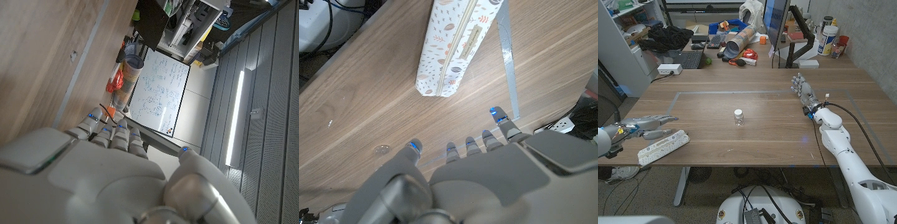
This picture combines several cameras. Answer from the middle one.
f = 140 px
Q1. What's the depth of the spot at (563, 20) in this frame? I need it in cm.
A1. ~25.5 centimeters

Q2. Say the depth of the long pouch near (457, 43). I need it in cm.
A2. ~21.8 centimeters

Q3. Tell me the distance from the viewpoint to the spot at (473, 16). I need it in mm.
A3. ~196 millimeters

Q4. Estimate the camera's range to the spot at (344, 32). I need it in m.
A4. ~0.658 meters

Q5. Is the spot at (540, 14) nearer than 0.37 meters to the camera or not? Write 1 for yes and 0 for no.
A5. 1

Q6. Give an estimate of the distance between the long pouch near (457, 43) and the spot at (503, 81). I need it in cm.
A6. ~16.5 centimeters

